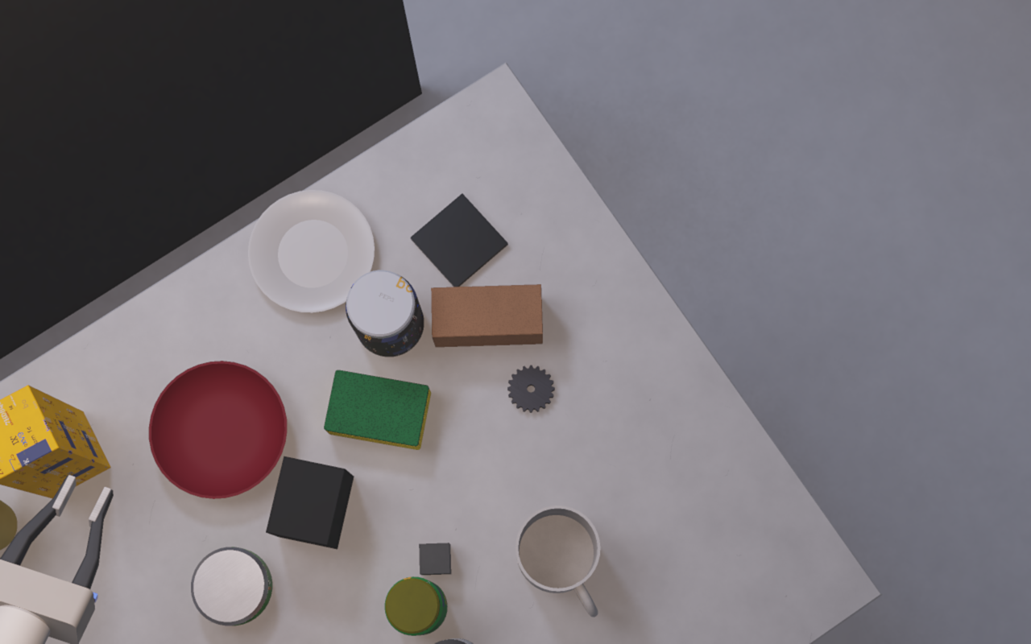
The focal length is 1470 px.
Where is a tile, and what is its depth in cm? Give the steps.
Position in the image: (459, 241)
Opposite edges: (436, 215), (481, 266)
Span in the image = √((481 - 436)² + (266 - 215)²) = 68 px
True span ≈ 8.1 cm
Depth = focal length · true span / span in the image = 1470 · 8.1 / 68 = 175.1 cm
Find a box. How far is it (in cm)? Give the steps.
Position in the image: (486, 315)
Opposite edges: (432, 317), (541, 314)
Span in the image = √((541 - 432)² + (317 - 314)²) = 109 px
True span ≈ 12.2 cm
Depth = focal length · true span / span in the image = 1470 · 12.2 / 109 = 164.5 cm
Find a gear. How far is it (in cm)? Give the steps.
Position in the image: (528, 397)
Opposite edges: (516, 374), (545, 403)
Span in the image = √((545 - 516)² + (403 - 374)²) = 41 px
True span ≈ 4.7 cm
Depth = focal length · true span / span in the image = 1470 · 4.7 / 41 = 168.5 cm
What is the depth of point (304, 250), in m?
1.712
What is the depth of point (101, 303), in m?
2.539
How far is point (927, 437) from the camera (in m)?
2.476
